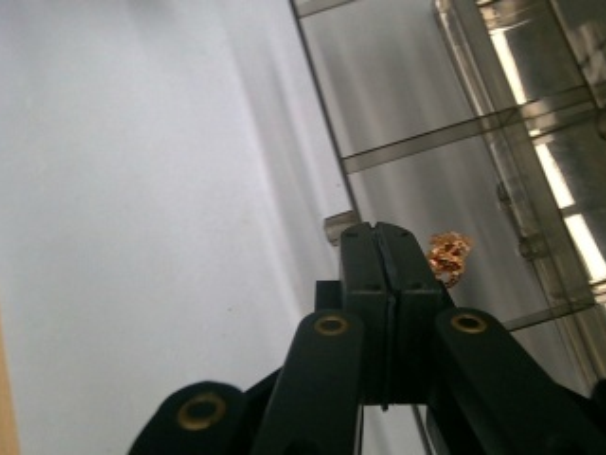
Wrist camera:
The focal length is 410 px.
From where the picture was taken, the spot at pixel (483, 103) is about 189 millimeters away.
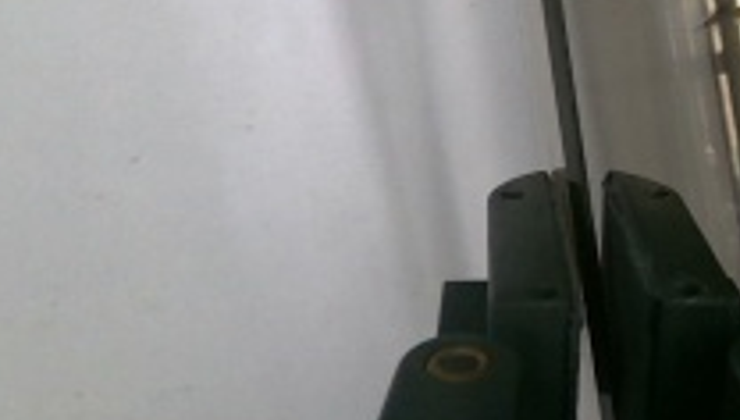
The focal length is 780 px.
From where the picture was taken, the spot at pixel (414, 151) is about 155 millimeters away.
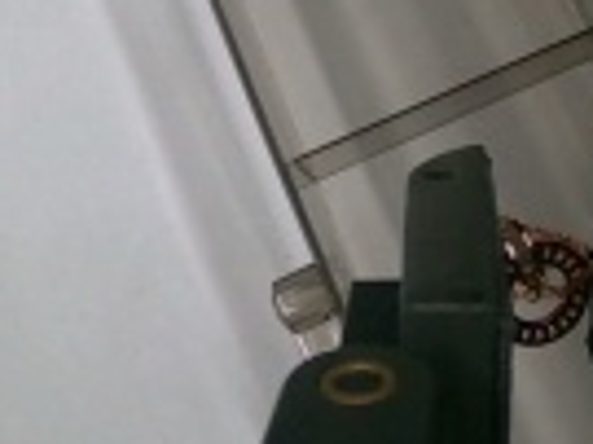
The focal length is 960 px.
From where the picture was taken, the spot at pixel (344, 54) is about 226 millimeters away.
